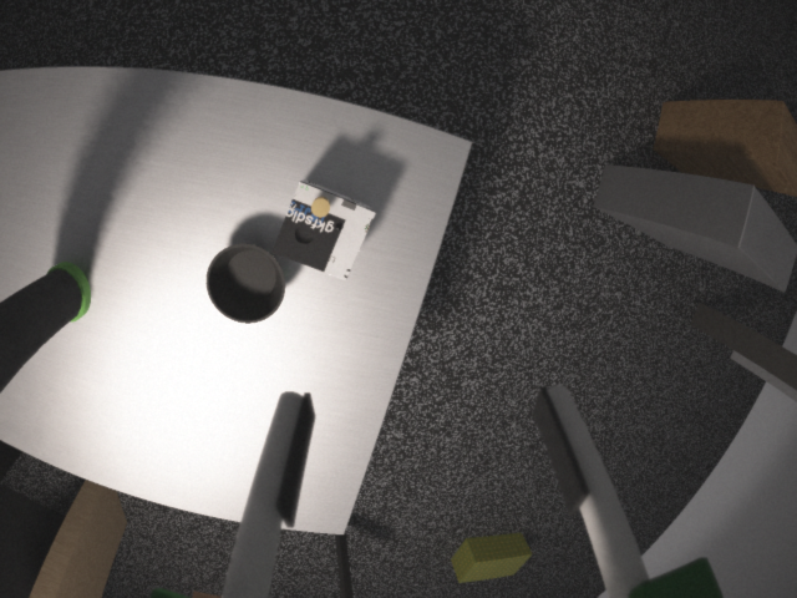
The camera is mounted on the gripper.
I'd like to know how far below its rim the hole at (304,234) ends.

0.5 centimetres

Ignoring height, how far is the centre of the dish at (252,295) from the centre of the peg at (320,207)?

13.5 centimetres

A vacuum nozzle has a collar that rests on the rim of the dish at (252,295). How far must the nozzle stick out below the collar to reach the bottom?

3.8 centimetres

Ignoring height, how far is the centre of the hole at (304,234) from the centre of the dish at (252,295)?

10.1 centimetres

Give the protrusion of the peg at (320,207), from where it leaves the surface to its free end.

2.8 centimetres

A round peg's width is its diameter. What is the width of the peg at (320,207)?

1.9 centimetres

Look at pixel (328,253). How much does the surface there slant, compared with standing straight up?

90 deg

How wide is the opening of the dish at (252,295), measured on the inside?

9.3 centimetres

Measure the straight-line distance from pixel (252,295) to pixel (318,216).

17.6 centimetres

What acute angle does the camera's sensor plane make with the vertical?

67 deg

